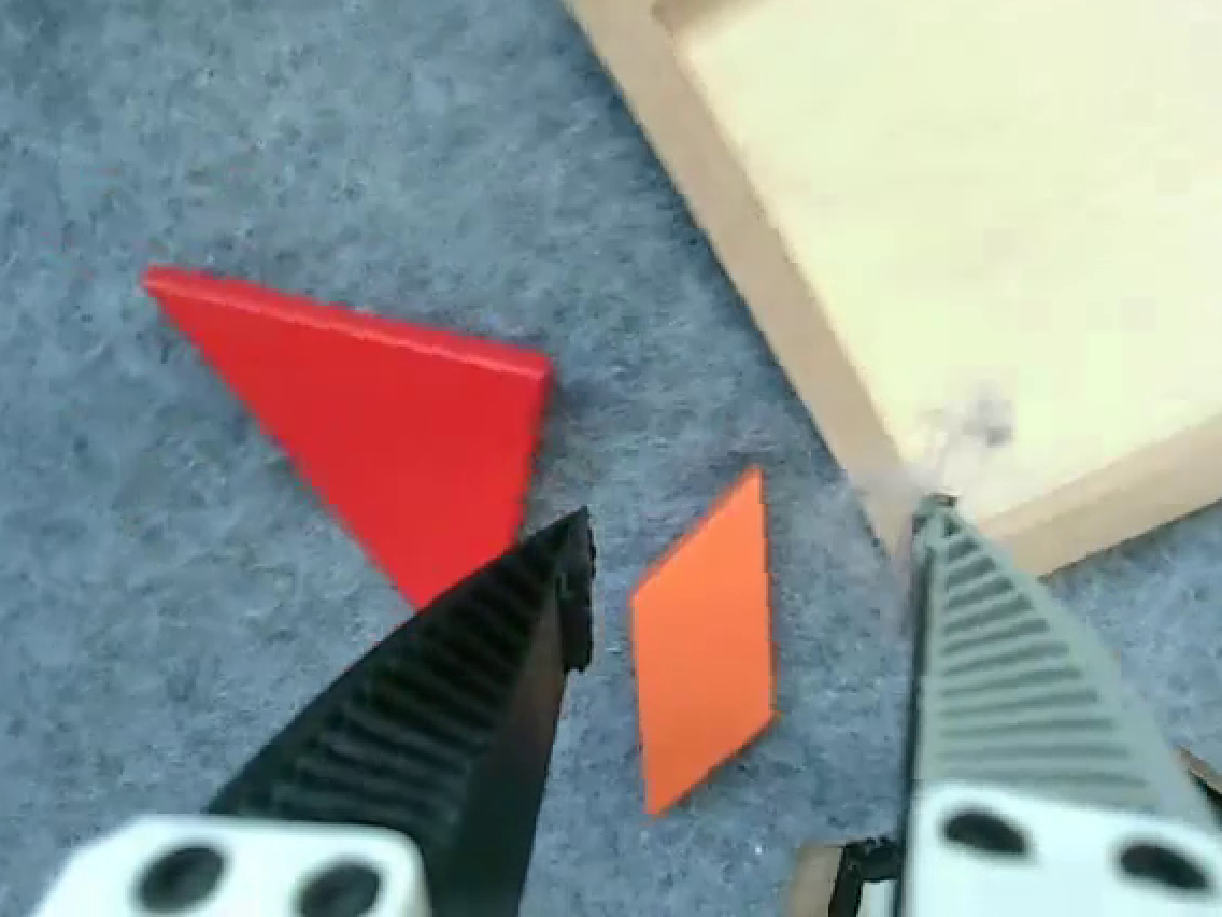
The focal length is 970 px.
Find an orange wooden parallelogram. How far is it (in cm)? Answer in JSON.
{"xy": [704, 646], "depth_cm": 17.8}
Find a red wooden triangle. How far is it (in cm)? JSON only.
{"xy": [371, 403], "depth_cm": 16.6}
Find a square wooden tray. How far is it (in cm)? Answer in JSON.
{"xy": [766, 257], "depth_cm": 15.5}
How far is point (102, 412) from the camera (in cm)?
18.1
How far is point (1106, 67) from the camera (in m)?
0.147
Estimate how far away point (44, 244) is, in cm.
17.2
